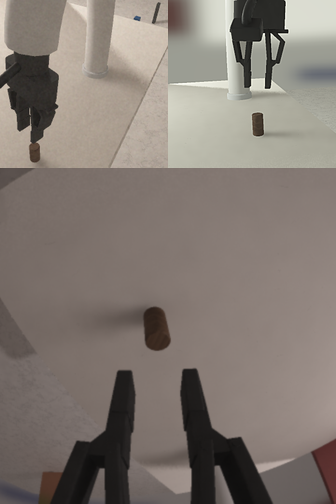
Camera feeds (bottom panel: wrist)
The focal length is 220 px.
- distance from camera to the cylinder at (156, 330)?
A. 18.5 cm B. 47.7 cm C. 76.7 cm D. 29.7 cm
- A
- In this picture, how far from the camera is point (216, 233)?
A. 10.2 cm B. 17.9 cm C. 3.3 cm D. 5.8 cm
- B
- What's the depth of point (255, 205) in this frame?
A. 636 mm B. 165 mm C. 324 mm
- B
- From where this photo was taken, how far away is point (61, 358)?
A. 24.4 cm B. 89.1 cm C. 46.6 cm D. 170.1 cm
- A
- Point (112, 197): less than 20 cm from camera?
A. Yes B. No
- A
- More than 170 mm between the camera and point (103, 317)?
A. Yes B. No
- A
